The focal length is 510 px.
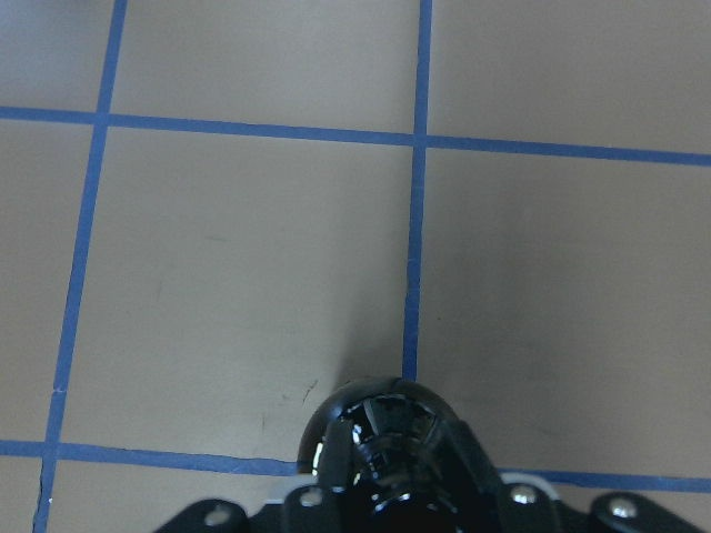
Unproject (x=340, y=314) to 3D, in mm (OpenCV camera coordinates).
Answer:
(-14, 35, 368)

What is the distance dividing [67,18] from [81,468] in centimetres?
33.6

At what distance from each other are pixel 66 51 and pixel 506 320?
1.280 feet

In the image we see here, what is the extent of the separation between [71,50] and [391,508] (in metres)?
0.41

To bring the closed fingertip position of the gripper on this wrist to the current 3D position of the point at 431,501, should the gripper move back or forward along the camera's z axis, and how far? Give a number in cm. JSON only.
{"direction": "back", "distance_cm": 2.2}

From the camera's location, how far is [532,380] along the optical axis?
1.198 feet

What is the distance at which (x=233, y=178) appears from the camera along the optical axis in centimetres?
38.2

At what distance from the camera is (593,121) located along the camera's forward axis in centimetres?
39.9

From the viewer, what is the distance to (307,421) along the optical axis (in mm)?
355

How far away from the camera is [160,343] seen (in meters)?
0.36

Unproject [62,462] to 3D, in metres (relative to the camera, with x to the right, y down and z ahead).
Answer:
(-0.201, 0.133, 0.346)

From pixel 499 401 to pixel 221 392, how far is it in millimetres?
194

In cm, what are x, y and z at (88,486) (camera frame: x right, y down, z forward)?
(-18.2, 14.9, 34.3)

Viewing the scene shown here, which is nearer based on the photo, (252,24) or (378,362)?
(378,362)

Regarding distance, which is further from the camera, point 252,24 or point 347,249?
point 252,24

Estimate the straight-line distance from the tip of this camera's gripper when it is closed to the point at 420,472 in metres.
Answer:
0.01

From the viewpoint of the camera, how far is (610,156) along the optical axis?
1.295 feet

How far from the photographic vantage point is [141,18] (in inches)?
15.75

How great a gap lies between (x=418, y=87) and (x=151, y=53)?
0.680 ft

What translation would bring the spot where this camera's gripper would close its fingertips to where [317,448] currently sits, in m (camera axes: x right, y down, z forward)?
(-0.029, 0.013, 0.041)

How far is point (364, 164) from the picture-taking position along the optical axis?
387 millimetres

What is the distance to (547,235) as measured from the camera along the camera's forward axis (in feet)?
1.26

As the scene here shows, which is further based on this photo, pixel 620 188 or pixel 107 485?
pixel 620 188

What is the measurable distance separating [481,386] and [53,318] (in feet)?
1.00

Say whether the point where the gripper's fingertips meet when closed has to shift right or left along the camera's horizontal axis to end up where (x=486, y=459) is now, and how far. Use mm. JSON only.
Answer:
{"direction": "right", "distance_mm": 21}
